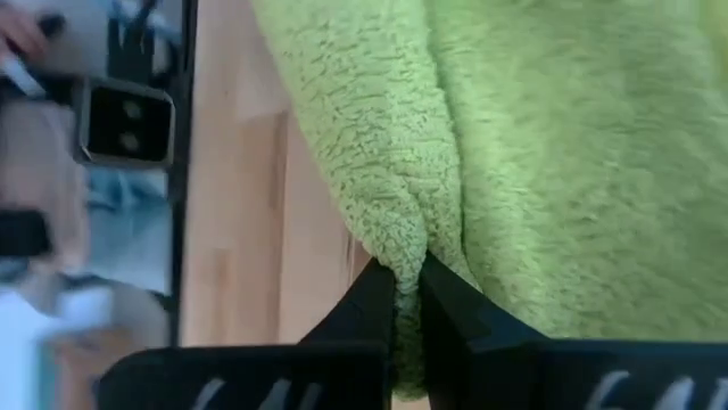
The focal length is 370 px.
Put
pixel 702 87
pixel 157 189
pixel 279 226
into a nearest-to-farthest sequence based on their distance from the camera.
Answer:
pixel 702 87 → pixel 279 226 → pixel 157 189

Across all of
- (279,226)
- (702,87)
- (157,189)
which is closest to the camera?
(702,87)

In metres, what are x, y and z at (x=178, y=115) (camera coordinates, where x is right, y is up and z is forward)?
(-0.113, 0.055, 0.221)

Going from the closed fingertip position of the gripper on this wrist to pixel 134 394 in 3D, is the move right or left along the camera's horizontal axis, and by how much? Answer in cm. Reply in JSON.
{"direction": "left", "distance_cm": 3.3}

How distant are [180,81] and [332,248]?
158 millimetres

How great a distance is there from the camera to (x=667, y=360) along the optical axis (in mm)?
35

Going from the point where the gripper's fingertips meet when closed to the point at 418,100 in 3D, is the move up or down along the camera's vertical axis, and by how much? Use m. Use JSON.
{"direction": "up", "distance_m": 0.049}

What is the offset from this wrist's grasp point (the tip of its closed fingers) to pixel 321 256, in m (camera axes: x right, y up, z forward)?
(-0.028, -0.002, 0.042)

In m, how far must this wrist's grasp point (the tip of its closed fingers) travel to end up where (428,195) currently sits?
0.024

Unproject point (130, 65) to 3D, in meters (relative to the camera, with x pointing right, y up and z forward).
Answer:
(-0.137, 0.083, 0.214)

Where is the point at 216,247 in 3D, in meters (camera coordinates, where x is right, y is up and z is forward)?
(-0.080, -0.022, 0.198)

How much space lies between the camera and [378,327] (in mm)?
64

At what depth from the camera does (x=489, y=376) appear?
49 mm

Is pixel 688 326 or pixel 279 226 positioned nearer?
pixel 688 326

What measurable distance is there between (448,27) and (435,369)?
0.097m

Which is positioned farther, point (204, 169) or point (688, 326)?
point (204, 169)

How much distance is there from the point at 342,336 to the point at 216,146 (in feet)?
0.562

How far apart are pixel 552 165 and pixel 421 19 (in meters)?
0.058

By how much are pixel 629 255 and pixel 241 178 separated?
0.536ft

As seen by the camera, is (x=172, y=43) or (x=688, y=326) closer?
(x=688, y=326)

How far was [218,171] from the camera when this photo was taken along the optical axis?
0.201 m

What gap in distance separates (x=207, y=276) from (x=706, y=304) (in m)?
0.204

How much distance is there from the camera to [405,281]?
90mm

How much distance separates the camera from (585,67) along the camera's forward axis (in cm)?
9.7

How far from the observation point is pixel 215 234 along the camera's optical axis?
20.0cm

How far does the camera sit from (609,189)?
0.093 meters

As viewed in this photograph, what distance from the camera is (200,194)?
8.28 inches
